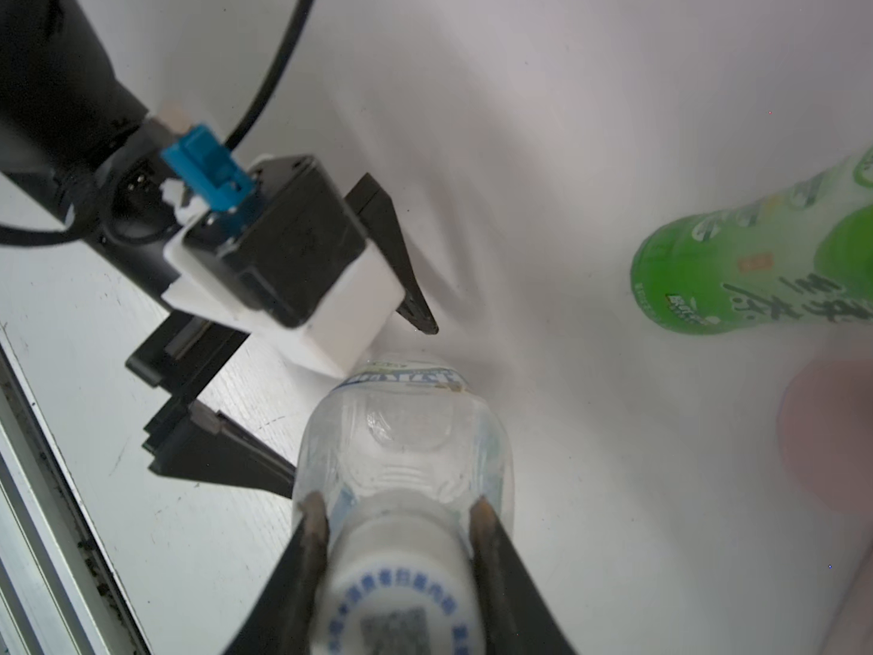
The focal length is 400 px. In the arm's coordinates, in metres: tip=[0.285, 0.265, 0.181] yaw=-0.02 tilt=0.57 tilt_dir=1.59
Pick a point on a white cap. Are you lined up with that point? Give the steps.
White cap: pixel (400, 596)
Where the gripper would land: (399, 523)
Error right in the picture ~ 0.001 m
Error up in the picture ~ 0.001 m
Picture right, in the arm's axes = (cos(yaw), sin(yaw)) = (cos(-0.02), sin(-0.02)) = (1.000, -0.020)
Picture up, in the arm's axes = (-sin(yaw), cos(yaw)) = (0.020, 1.000)
Move = error right * picture right + error up * picture up = 0.001 * (1.000, -0.020) + 0.001 * (0.020, 1.000) = (0.001, 0.001) m
Goal = tip + move = (0.285, 0.265) + (0.001, 0.001) = (0.286, 0.266) m
Distance to move = sqrt(0.001**2 + 0.001**2) = 0.001 m
Lined up (within 0.02 m)? 0.001 < 0.02, so yes
